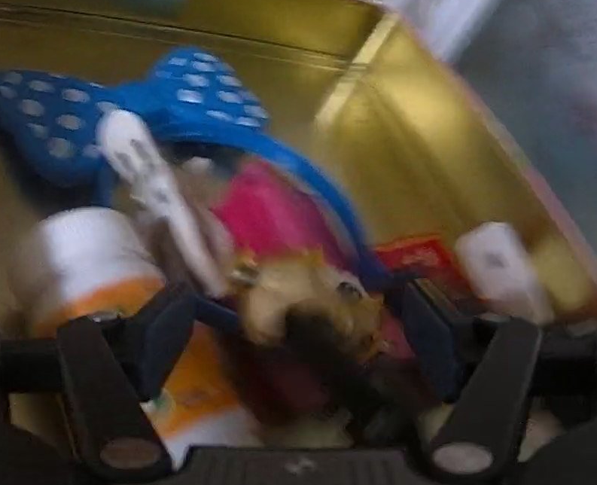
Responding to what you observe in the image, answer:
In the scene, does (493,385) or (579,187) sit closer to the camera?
(493,385)

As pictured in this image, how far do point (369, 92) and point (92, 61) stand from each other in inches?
8.79

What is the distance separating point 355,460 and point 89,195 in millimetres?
201

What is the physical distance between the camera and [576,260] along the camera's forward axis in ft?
0.980

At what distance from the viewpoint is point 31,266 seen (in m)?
0.164

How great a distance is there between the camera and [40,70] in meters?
0.276

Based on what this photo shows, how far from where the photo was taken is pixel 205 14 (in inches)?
13.95

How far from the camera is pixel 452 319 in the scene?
11.6cm

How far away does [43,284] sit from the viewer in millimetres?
162

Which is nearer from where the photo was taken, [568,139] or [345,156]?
[345,156]

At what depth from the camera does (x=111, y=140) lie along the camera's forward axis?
22.9 centimetres

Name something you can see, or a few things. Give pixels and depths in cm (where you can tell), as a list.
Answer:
- open pink tin (385, 144): 41.2 cm
- yellow toy (309, 306)

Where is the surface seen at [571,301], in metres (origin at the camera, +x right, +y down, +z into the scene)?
(0.159, 0.039, 0.302)

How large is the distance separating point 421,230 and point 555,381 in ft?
0.924

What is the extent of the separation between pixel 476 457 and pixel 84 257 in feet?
0.443

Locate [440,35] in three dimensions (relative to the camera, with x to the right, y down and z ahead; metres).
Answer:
(0.147, -0.210, 0.535)

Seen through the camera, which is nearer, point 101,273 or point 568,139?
point 101,273

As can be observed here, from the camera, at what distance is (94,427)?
0.069m
